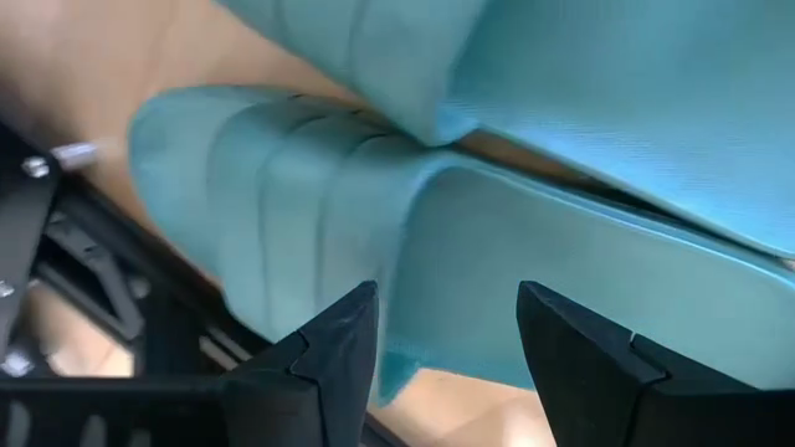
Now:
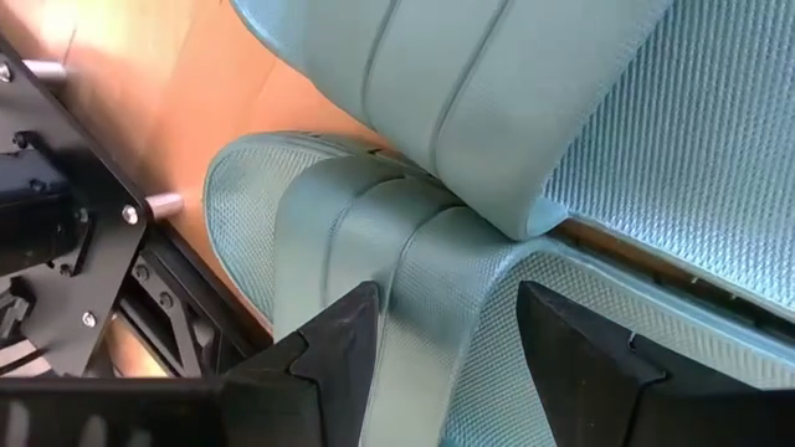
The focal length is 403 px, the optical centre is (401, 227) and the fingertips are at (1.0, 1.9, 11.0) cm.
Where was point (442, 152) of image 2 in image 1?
[358, 62]
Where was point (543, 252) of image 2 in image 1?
[456, 167]
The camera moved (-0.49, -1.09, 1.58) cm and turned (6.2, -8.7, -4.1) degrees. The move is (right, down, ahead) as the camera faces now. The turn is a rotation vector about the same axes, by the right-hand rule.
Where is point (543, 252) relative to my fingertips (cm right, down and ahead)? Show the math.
In image 1: (456, 167)
Lens distortion: small
Corrected for the turn = (456, 167) rotated by (-6.2, 8.7, 4.1) degrees = (522, 216)
Parallax in y = 216 − 252 = -36 px
Pixels from centre = 216 − 227 = -11 px
Depth = (focal length × move down − pixels from centre × move ahead) / parallax = (403 × (-1.09) − (-11) × 1.58) / (-36) = (-439.27 − (-17.38)) / (-36) = -421.89 / (-36) = 11.7 cm
Right of the camera = (x − centre x) × depth / focal length = (543 − 401) × 11.7 / 403 = 4.1 cm
Down from the camera = (y − centre y) × depth / focal length = (252 − 227) × 11.7 / 403 = 0.7 cm
Offset = (right, down, depth) − fingertips = (4.1, 0.7, 11.7) − (1.0, 1.9, 11.0) = (3.1, -1.2, 0.7) cm
Between the fingers? maybe
